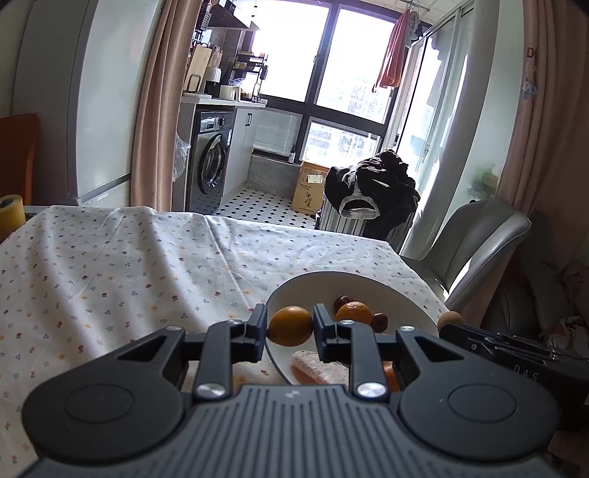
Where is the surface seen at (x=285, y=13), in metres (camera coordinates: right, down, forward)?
(-0.061, -2.375, 2.043)

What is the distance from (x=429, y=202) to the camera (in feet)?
3.86

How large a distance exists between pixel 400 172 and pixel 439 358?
3.999 feet

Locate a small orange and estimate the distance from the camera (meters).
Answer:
[290, 325], 0.133 meters

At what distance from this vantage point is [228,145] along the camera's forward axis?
1.95 metres

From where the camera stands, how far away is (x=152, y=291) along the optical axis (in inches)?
11.14

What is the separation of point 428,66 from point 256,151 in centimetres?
188.1

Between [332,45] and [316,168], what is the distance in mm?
1302

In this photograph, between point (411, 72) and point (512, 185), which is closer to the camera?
point (512, 185)

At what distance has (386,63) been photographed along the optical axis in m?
1.68

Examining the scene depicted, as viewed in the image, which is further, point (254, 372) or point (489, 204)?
point (489, 204)

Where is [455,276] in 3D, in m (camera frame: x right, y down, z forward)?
(0.699, 0.132, 1.014)

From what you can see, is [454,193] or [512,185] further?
[454,193]

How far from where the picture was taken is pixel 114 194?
0.93m

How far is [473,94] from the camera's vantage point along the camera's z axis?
0.89 metres

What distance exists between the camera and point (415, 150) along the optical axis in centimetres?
164.3

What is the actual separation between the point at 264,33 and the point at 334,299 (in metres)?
2.94

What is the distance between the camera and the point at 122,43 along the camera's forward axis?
2.046 feet
